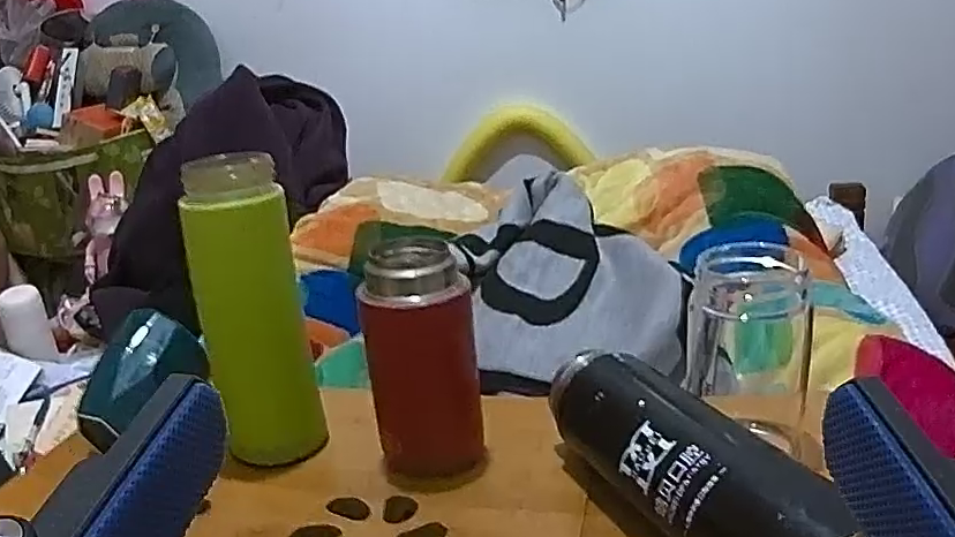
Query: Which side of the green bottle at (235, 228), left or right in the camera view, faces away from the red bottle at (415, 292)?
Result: Left.
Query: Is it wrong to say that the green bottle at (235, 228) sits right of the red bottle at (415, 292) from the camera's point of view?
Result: Yes.
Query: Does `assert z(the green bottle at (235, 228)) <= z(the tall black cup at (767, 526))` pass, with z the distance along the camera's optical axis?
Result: No.
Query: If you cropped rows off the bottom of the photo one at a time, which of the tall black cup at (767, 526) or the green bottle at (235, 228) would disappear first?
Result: The tall black cup.
